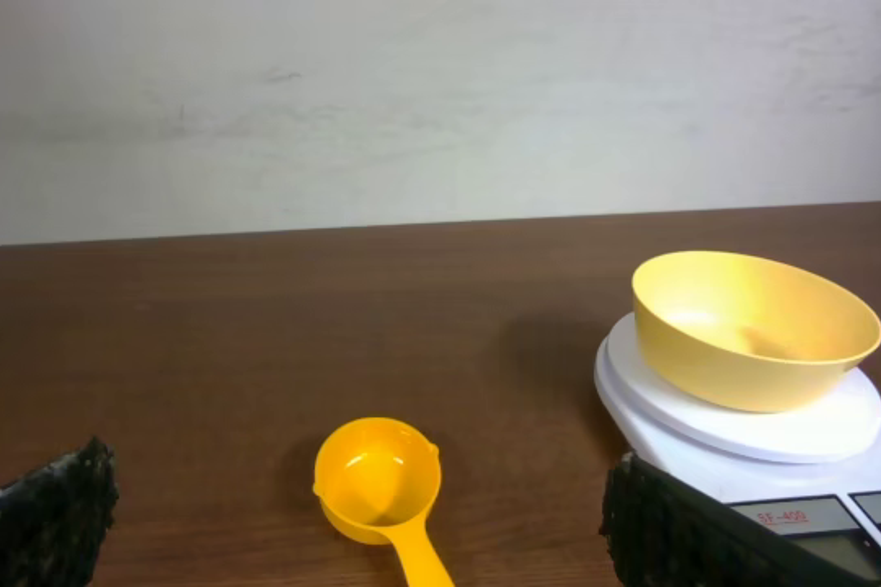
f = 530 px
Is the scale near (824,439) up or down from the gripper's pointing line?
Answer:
down
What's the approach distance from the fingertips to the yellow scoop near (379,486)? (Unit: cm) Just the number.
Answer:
14.8
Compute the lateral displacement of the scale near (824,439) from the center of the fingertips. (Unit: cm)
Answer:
right 24.1
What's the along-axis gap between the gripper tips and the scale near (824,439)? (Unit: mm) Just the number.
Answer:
145
